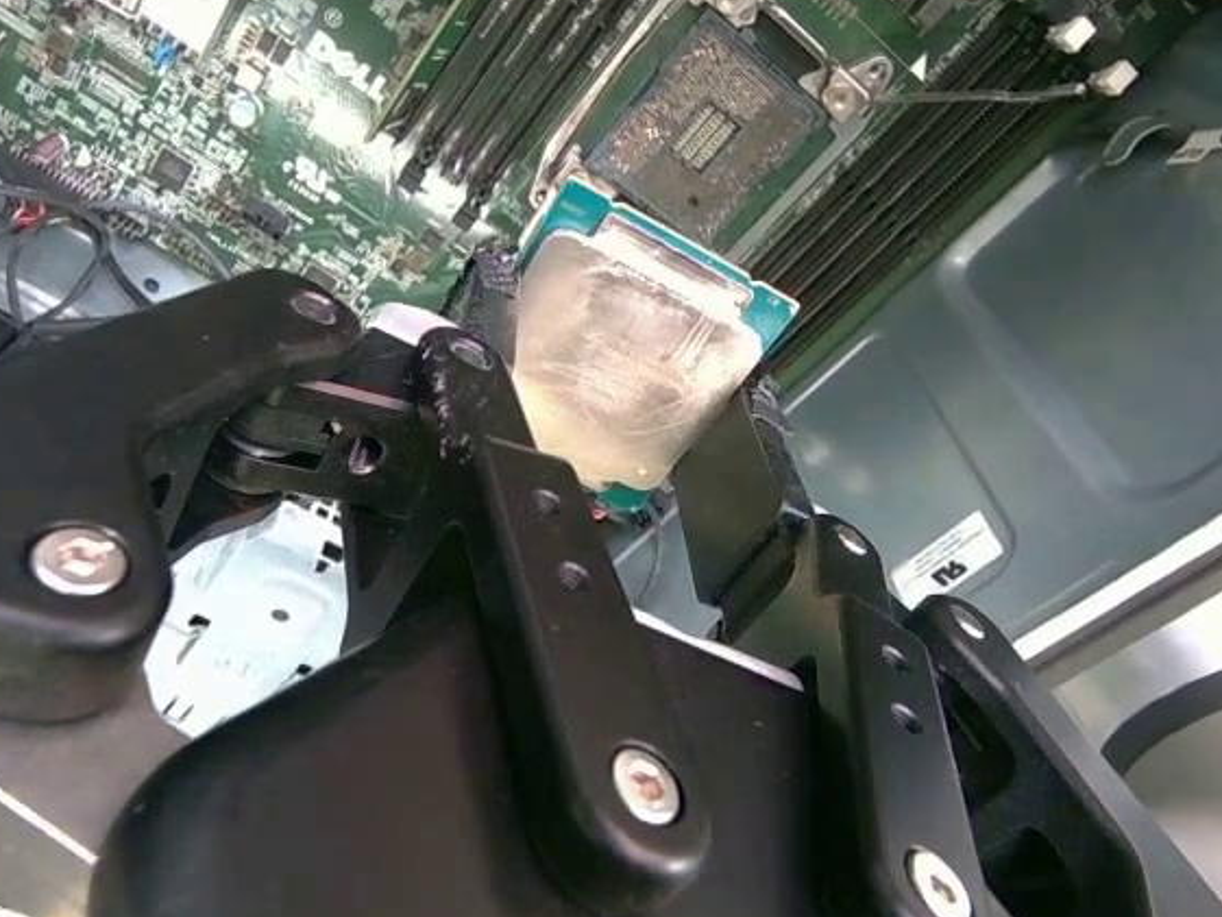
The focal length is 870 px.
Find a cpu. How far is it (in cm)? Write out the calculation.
Location: (626, 367)
Edges: (518, 256), (713, 413)
Apparent size = √((713 − 518)² + (413 − 256)²) = 250 px
True size ≈ 4.4 cm
Distance = focal length × true size ÷ apparent size = 870 × 4.4 ÷ 250 = 15.3 cm
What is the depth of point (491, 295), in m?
0.135
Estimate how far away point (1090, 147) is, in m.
0.264
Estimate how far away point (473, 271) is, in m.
0.142
